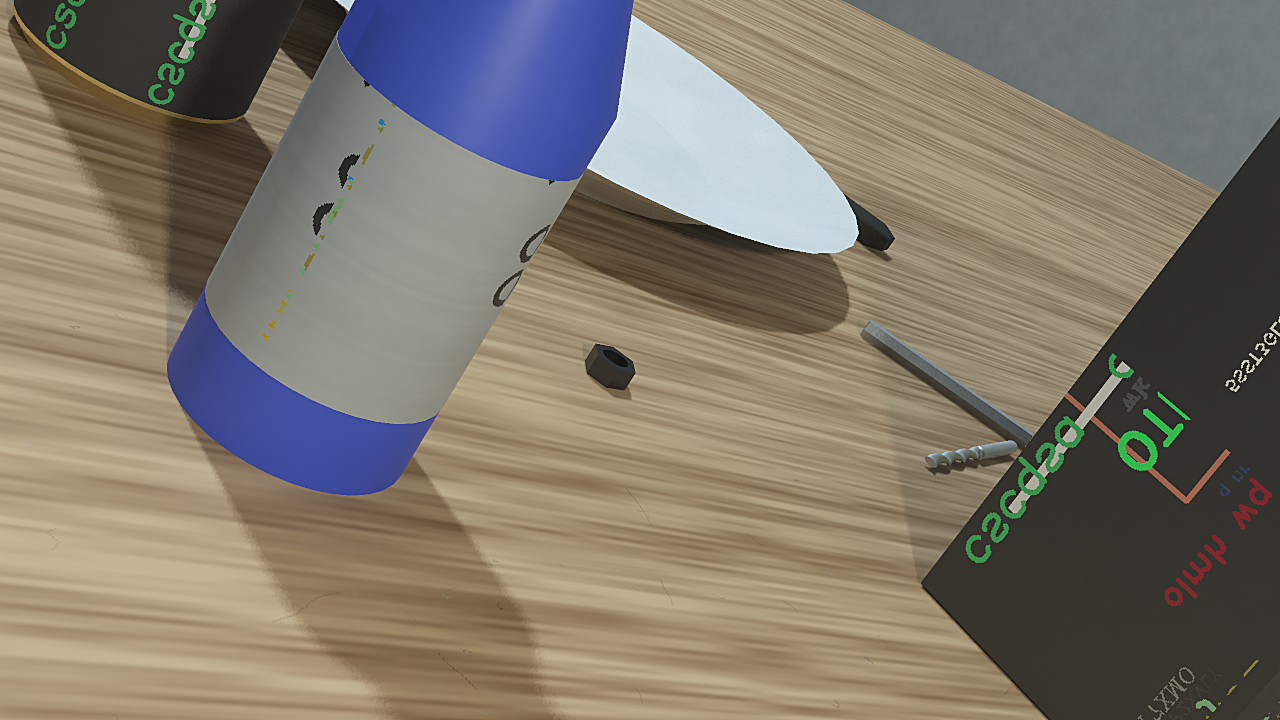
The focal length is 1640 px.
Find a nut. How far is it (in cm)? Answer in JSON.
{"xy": [609, 367], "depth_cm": 35.6}
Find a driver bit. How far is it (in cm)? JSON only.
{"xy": [946, 384], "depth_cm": 49.0}
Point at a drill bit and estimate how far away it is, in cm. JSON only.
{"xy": [972, 453], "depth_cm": 44.8}
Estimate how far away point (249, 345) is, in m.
0.251
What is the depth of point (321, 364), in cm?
24.9
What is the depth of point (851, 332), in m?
0.494
